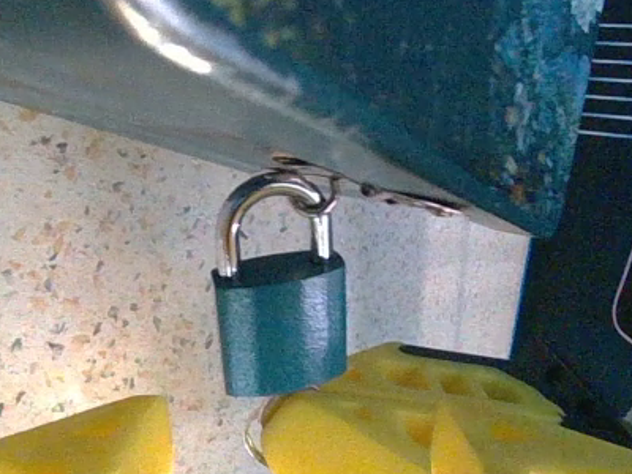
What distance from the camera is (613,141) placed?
0.624 meters

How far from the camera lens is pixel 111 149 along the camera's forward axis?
123 millimetres

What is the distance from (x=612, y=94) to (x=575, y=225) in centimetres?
13.8

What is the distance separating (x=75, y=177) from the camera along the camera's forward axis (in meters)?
0.117

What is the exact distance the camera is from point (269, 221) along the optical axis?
0.182 m

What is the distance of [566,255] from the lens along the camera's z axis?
644 mm

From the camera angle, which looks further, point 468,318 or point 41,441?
point 468,318

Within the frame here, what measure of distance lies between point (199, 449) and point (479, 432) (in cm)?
11.3

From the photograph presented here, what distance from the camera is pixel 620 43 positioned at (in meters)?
0.622

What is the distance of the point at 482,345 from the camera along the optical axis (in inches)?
19.00

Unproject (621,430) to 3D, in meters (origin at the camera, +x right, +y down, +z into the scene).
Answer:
(0.074, 0.047, 0.154)

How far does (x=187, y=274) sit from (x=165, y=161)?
0.030m

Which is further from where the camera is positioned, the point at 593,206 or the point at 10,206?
the point at 593,206

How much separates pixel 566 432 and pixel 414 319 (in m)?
0.245

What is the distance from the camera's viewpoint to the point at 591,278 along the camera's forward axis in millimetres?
632

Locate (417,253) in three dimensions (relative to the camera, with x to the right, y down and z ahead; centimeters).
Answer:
(5.0, 0.8, 30.6)

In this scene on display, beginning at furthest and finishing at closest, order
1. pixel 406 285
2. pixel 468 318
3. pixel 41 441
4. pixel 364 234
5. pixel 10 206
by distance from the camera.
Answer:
pixel 468 318, pixel 406 285, pixel 364 234, pixel 10 206, pixel 41 441

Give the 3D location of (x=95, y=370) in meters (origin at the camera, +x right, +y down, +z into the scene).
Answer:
(-0.047, 0.029, 0.132)

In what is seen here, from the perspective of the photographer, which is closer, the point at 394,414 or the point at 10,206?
the point at 10,206

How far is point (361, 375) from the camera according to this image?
0.139 metres

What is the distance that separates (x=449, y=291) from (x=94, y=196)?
0.924ft

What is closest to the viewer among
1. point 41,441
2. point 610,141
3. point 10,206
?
point 41,441

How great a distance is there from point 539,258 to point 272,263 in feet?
1.944
